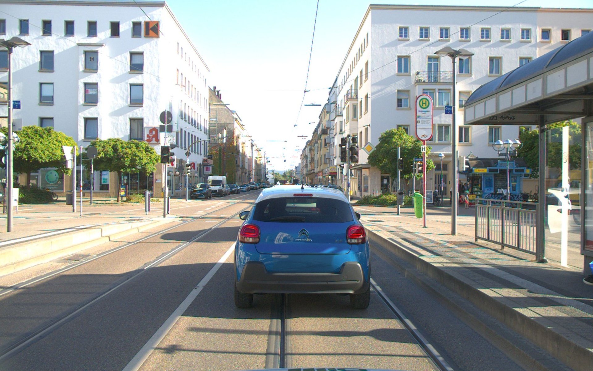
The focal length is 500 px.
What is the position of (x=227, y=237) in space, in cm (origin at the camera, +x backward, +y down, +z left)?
(-1428, 150, 211)

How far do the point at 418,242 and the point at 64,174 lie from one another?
44.6m

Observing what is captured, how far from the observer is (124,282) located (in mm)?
7865

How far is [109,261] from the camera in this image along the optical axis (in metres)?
10.2

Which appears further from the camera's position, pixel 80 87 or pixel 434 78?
pixel 434 78

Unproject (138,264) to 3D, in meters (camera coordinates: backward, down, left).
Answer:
(-9.61, 1.50, 3.15)

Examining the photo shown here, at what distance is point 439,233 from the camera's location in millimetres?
12975

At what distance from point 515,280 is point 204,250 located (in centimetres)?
721

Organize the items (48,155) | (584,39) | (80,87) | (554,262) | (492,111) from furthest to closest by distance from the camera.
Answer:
1. (80,87)
2. (48,155)
3. (554,262)
4. (492,111)
5. (584,39)

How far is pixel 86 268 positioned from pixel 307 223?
5.29 metres

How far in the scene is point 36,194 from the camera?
3981 cm

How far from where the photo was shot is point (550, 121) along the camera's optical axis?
829cm

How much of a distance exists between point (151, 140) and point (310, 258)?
1750 inches

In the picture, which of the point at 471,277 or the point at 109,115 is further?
the point at 109,115

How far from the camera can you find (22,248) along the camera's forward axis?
30.2 feet

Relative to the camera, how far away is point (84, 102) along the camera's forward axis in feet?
155

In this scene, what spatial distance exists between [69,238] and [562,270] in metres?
9.74

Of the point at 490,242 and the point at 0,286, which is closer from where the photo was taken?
the point at 0,286

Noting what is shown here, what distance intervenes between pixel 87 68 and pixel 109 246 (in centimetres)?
4114

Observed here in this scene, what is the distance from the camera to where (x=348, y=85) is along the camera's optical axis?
217 feet

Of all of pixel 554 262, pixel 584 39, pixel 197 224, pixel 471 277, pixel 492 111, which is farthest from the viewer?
pixel 197 224

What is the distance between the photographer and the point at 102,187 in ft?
159

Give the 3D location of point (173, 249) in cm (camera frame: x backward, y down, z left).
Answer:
(-1180, 150, 302)
